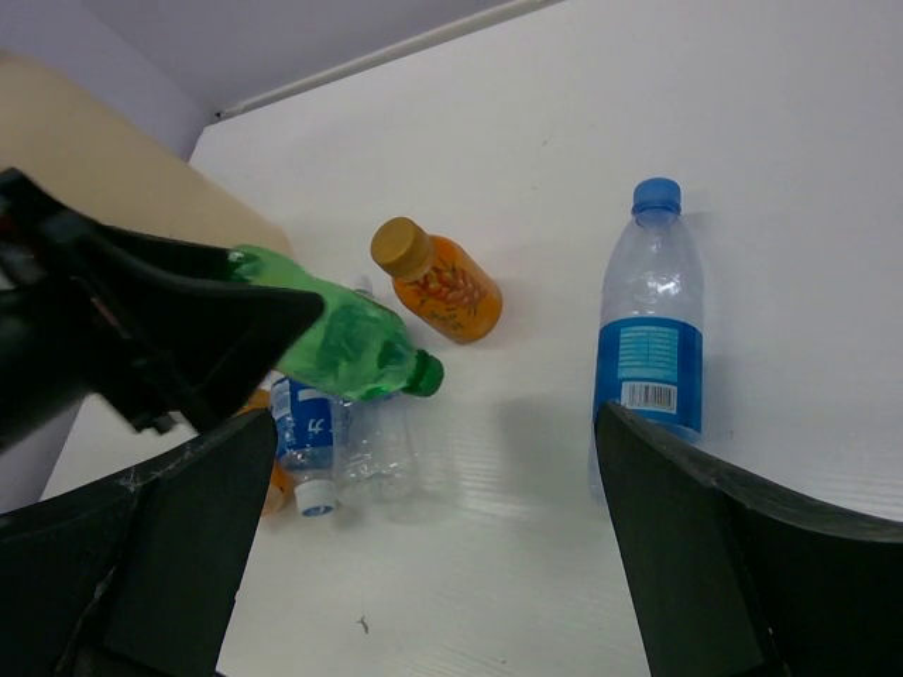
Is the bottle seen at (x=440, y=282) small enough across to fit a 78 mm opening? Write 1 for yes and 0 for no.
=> 1
